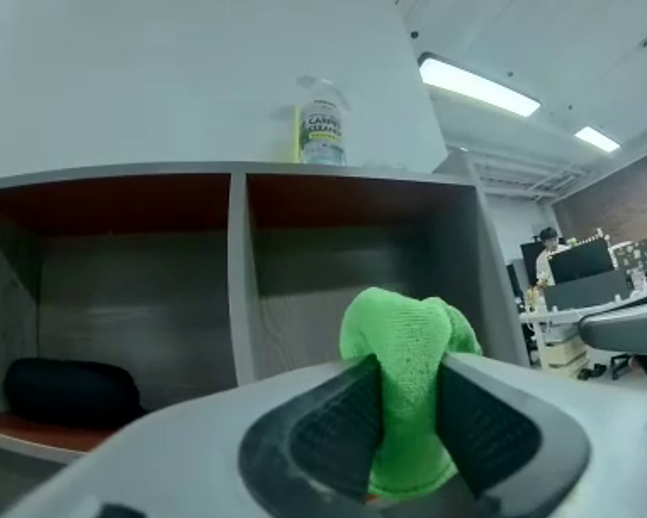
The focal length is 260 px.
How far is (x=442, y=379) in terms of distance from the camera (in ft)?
0.278

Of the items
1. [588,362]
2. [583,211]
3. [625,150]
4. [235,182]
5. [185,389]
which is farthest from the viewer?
[583,211]

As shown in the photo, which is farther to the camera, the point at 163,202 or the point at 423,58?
the point at 423,58

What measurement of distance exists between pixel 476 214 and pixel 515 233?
15.354 feet

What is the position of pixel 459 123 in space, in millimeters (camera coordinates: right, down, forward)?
(1353, -1430, 2174)

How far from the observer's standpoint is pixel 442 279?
1.101 ft

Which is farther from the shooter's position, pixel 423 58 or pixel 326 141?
pixel 423 58

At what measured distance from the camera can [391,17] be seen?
1.775 feet

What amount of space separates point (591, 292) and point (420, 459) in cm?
237.4

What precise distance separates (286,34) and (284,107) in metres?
0.225

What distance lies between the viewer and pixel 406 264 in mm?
357

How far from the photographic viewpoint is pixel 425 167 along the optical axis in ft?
1.345

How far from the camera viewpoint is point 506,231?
364.9 cm

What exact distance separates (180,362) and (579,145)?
4575 mm

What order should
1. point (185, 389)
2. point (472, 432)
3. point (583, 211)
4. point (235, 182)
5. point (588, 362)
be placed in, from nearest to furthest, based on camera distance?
point (472, 432)
point (235, 182)
point (185, 389)
point (588, 362)
point (583, 211)

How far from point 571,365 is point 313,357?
2.980 metres

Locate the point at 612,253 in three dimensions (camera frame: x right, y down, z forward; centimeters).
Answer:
(218.8, 2.3, 118.5)

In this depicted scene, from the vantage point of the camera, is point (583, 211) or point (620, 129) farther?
point (583, 211)

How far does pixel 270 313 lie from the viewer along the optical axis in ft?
1.024

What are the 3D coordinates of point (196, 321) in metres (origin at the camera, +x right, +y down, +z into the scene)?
(-0.146, 0.072, 0.294)

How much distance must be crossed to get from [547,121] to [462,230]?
3.310m

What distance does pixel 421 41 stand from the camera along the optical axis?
4.481ft

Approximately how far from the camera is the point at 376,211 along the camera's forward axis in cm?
30.8
